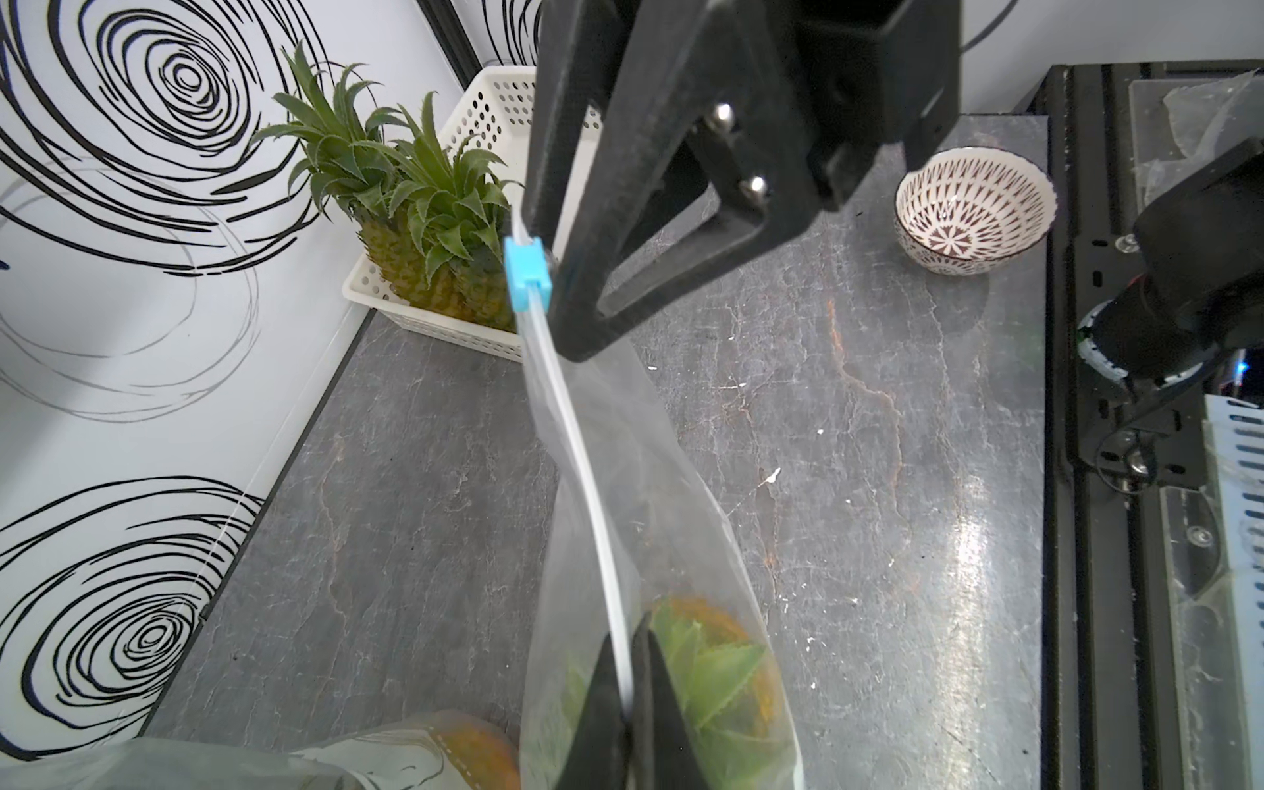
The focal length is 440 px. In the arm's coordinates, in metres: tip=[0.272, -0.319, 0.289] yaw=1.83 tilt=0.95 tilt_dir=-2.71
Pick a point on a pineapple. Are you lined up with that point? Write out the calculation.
Pineapple: pixel (428, 204)
Going straight down, the gripper lands at: (711, 636)
Offset right in the image ≈ -0.171 m
Offset up in the image ≈ 0.266 m
Image right, in the arm's axes = (cos(yaw), sin(yaw)) = (cos(1.83), sin(1.83)) = (-0.256, 0.967)
Image up, in the arm's axes = (-sin(yaw), cos(yaw)) = (-0.967, -0.256)
Move = offset right · image right + offset up · image up = -0.171 · (-0.256, 0.967) + 0.266 · (-0.967, -0.256) = (-0.213, -0.233) m
New position = tip + move = (0.272, -0.319) + (-0.213, -0.233) = (0.059, -0.552) m
Length of the move = √((-0.213)² + (-0.233)²) = 0.316 m
Lined up (within 0.02 m)? 0.316 ≥ 0.02, so no
